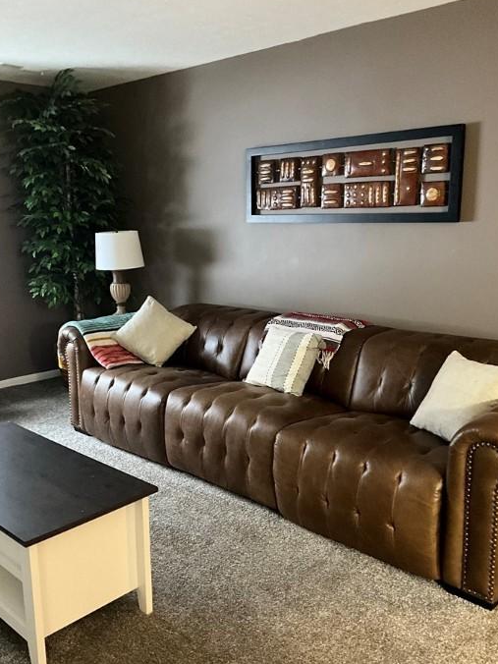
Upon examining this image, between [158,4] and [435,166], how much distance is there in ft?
5.15

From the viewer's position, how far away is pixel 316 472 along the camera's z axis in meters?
2.64

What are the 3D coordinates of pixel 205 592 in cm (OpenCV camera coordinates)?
(-16, 97, 236)

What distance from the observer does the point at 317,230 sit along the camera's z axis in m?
3.85

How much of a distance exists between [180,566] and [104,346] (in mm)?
1733

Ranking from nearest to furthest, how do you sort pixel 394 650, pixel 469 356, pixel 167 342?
pixel 394 650
pixel 469 356
pixel 167 342

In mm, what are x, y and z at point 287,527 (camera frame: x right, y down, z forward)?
(170, 872, 2818)

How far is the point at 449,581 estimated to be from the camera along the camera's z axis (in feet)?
7.62

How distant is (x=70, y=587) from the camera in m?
2.04

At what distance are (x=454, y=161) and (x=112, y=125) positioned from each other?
2.98m

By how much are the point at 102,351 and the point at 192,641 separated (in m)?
2.13

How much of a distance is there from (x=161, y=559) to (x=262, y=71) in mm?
2948

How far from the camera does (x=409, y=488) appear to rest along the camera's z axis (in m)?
2.33

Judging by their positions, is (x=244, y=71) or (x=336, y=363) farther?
(x=244, y=71)

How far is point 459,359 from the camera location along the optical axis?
276 centimetres

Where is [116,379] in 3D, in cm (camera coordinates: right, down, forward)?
(-77, 28, 368)

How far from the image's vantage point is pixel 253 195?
415 centimetres

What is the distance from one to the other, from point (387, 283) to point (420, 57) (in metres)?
1.18

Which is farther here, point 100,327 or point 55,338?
point 55,338

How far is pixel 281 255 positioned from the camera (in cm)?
409

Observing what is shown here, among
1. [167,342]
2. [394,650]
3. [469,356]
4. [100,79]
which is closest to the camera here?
[394,650]

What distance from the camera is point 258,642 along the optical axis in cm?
208

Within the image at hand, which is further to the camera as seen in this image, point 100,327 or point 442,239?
point 100,327
